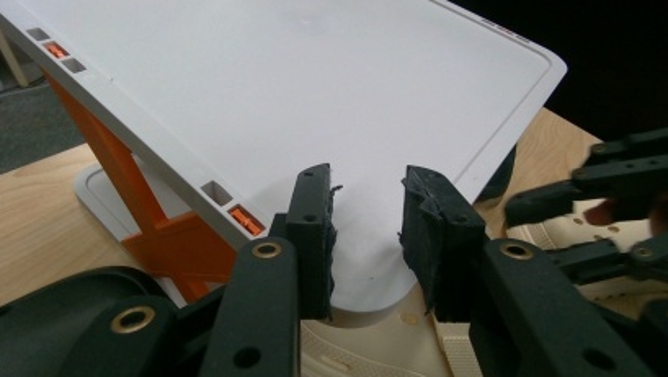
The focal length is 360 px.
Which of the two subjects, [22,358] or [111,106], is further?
[22,358]

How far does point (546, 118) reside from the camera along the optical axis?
1.722 ft

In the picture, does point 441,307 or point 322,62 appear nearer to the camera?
point 441,307

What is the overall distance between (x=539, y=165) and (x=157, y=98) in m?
0.450

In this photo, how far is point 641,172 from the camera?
19.1 centimetres

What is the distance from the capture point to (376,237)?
0.100 m

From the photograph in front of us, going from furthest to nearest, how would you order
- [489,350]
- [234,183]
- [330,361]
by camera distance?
[330,361]
[234,183]
[489,350]

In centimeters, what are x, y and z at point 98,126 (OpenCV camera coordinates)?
(-9.6, -2.5, 14.4)

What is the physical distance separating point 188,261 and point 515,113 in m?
0.175

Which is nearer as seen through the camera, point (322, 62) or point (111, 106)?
point (111, 106)

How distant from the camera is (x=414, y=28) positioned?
0.221 meters

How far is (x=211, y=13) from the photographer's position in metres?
0.183

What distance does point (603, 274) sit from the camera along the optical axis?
17.8cm

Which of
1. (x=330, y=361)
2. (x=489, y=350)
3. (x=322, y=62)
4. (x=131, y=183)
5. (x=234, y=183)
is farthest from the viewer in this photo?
(x=330, y=361)

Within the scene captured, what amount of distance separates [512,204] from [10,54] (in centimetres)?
158.4

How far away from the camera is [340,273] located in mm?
90

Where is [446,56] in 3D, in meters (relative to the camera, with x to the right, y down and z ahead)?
(0.065, -0.077, 0.205)

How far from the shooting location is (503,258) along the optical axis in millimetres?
66

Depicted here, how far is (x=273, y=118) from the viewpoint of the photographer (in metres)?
0.136

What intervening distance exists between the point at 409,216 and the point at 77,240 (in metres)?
0.277

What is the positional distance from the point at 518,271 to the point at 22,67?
1738mm

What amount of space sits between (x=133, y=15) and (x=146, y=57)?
0.036m

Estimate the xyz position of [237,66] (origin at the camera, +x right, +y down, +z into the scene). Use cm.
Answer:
(-4.3, -5.5, 15.8)
